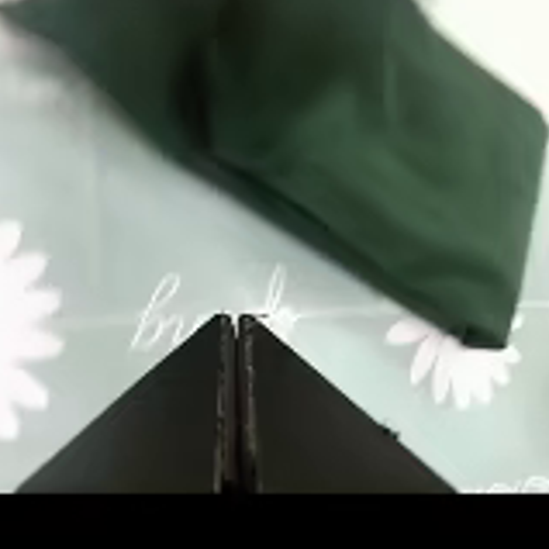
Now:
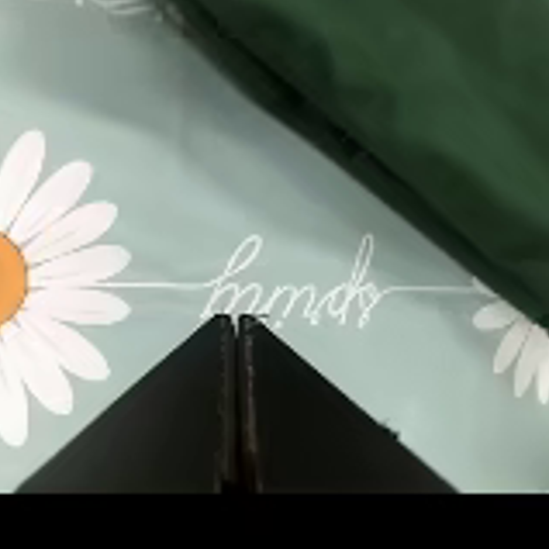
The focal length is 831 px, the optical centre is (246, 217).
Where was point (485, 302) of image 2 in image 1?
[396, 318]
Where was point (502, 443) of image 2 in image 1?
[426, 447]
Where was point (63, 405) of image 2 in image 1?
[9, 432]
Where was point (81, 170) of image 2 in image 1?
[11, 228]
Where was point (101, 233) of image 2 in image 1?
[34, 279]
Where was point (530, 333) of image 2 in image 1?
[442, 345]
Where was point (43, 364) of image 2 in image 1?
out of view
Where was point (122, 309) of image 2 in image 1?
[56, 343]
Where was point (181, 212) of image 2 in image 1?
[104, 257]
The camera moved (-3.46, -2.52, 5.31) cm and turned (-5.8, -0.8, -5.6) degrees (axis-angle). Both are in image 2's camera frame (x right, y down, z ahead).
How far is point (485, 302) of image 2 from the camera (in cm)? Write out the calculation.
Match in image 1: (396, 318)
Lens distortion: small
Corrected for the turn = (396, 318) rotated by (5.8, 0.8, 5.6) degrees = (400, 248)
Disparity in x = 400 - 485 = -85 px
Pixels from centre = 400 - 246 = 154 px
Depth = (focal length · move right - pixels from centre · move ahead) / disparity = (831 · (-3.46) - 154 · 5.31) / (-85) = (-2875.26 - 817.74) / (-85) = -3693 / (-85) = 43.4 cm
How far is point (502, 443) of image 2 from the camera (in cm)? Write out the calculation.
Match in image 1: (426, 447)
Lens distortion: small
Corrected for the turn = (426, 447) rotated by (5.8, 0.8, 5.6) degrees = (415, 376)
Disparity in x = 415 - 502 = -87 px
Pixels from centre = 415 - 246 = 169 px
Depth = (focal length · move right - pixels from centre · move ahead) / disparity = (831 · (-3.46) - 169 · 5.31) / (-87) = (-2875.26 - 897.39) / (-87) = -3772.65 / (-87) = 43.4 cm
